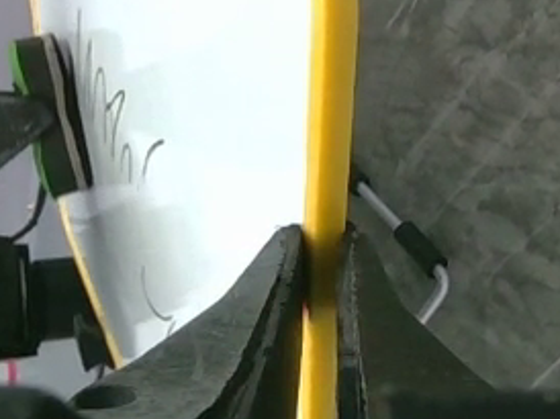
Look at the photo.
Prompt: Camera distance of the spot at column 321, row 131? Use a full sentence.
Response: The depth of the spot at column 321, row 131 is 12.8 centimetres.

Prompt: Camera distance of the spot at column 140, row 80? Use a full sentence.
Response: The depth of the spot at column 140, row 80 is 24.7 centimetres.

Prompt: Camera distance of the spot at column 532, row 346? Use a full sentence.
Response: The depth of the spot at column 532, row 346 is 28.3 centimetres.

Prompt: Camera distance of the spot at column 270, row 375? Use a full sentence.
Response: The depth of the spot at column 270, row 375 is 8.3 centimetres.

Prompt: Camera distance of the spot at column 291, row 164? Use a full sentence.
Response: The depth of the spot at column 291, row 164 is 14.2 centimetres.

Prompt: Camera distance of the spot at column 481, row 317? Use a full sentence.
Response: The depth of the spot at column 481, row 317 is 30.5 centimetres.

